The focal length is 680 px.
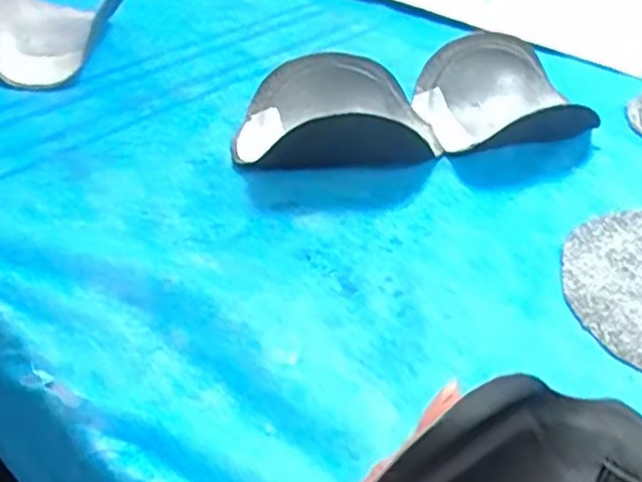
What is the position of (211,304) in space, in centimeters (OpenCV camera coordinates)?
(-5.6, 3.2, 34.9)

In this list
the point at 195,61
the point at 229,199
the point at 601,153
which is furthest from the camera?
the point at 195,61

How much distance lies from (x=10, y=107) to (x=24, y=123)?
2.2cm

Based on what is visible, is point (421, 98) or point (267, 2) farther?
point (267, 2)

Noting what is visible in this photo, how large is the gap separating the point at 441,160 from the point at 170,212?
18.4 centimetres

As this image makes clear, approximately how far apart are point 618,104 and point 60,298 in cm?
43.4

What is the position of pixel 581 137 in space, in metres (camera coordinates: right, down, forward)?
(0.193, -0.076, 0.506)

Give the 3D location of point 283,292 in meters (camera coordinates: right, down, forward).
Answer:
(-0.020, 0.027, 0.364)

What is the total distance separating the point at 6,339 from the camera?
342 mm

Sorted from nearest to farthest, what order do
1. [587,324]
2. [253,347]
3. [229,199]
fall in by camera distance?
[253,347]
[587,324]
[229,199]

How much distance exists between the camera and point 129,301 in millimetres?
356

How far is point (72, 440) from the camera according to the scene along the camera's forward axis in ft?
0.997

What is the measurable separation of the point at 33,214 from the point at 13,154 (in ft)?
0.264

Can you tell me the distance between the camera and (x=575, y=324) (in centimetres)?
36.3

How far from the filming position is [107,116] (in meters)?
0.503

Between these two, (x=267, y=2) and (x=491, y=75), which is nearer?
(x=491, y=75)

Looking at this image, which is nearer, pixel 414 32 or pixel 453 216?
pixel 453 216

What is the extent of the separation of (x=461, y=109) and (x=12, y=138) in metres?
0.321

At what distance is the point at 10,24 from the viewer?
1.784 ft

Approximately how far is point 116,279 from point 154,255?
1.09 inches

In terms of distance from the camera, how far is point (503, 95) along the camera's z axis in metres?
0.525

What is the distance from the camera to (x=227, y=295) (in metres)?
0.356

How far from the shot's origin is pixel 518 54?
1.730ft
